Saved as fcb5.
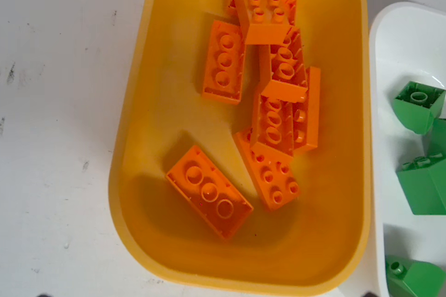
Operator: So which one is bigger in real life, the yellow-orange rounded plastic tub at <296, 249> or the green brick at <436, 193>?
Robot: yellow-orange rounded plastic tub
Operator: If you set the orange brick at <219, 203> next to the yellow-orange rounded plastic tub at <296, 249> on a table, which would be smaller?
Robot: orange brick
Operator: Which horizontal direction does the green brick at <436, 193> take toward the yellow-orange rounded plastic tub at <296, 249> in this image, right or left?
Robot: left
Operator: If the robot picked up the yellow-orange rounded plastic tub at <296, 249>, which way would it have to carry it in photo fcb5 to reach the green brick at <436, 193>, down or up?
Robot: up
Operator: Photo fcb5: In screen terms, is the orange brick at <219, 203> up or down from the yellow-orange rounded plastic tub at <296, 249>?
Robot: up
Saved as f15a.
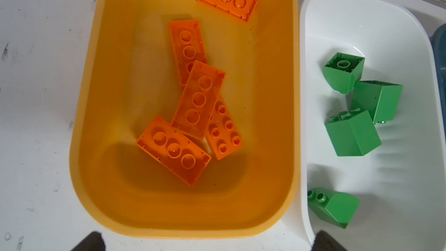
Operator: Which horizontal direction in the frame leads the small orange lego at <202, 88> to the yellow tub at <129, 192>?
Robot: left
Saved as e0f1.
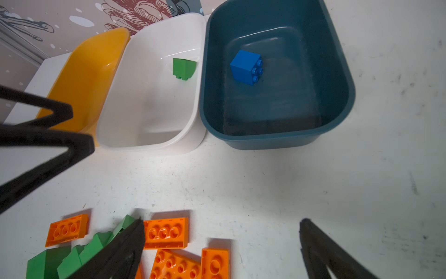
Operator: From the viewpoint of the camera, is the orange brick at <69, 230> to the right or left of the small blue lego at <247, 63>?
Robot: left
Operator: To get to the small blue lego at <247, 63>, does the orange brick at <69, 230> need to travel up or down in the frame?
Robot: up
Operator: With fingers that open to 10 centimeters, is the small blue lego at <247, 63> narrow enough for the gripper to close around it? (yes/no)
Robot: Yes.
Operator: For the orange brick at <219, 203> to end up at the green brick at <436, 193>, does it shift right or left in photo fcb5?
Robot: right
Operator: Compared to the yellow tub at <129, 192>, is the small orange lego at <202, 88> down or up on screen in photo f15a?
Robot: up
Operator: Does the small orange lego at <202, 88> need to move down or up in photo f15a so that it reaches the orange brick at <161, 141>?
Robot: down
